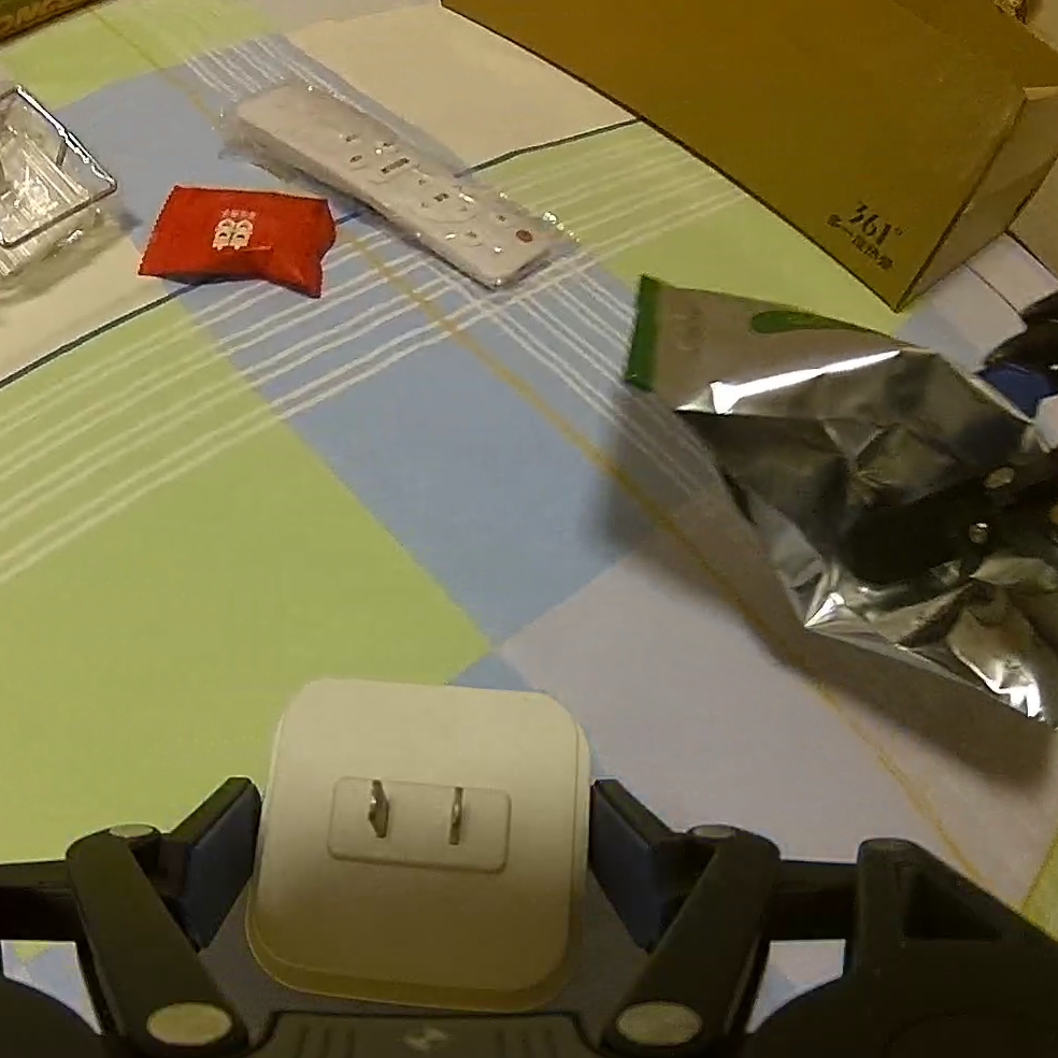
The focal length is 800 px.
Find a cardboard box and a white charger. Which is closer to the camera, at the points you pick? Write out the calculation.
Cardboard box: at (828, 68), depth ≈ 25.3 cm
White charger: at (422, 834), depth ≈ 12.9 cm
Compare the depths: 12.9 < 25.3
Closer to the camera: white charger
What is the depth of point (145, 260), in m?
0.267
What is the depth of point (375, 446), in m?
0.240
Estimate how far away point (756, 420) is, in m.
0.155
